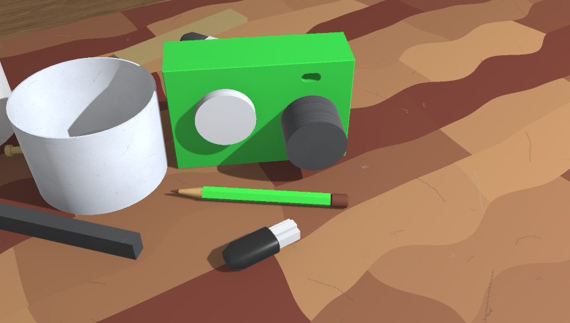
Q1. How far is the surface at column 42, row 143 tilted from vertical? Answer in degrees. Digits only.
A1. 1

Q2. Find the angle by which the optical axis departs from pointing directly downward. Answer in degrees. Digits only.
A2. 49

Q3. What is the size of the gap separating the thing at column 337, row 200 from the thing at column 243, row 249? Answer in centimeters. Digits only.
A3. 1.8

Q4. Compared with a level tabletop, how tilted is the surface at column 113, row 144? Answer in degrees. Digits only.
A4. 89

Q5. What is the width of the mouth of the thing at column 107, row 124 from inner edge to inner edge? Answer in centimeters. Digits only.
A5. 8.2

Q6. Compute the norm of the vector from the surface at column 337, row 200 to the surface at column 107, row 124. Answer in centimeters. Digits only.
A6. 17.4

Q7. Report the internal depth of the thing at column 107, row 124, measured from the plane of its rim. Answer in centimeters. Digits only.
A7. 5.6

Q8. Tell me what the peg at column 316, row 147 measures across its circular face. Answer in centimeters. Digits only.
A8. 3.7

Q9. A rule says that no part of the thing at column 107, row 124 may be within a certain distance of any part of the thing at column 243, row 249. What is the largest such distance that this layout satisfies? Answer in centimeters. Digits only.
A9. 7.1

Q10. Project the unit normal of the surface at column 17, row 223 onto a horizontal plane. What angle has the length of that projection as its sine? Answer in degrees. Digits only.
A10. 90

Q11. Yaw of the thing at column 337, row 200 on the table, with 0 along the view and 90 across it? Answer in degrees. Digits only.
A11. 86

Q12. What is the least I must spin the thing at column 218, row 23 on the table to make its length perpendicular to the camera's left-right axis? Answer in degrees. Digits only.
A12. 46

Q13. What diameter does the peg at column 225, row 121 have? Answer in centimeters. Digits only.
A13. 3.7

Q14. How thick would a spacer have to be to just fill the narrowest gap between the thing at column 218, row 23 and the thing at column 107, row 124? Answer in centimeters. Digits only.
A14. 8.3

